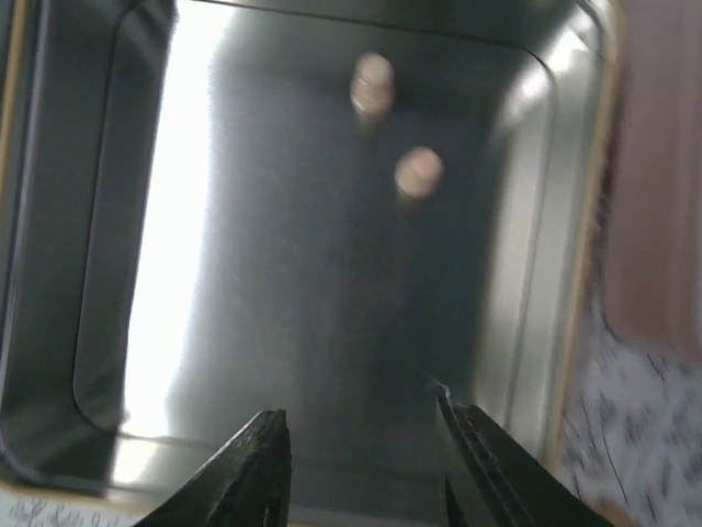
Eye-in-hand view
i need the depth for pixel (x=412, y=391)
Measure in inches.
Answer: About 7.6 inches.
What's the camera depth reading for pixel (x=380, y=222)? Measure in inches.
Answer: 7.6 inches or so.
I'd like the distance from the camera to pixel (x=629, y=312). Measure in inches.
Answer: The depth is 6.9 inches.
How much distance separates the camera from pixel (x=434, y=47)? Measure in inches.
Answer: 7.5 inches.
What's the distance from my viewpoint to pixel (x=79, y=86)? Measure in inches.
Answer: That's 6.7 inches.
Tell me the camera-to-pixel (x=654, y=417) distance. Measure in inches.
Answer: Depth: 7.7 inches.
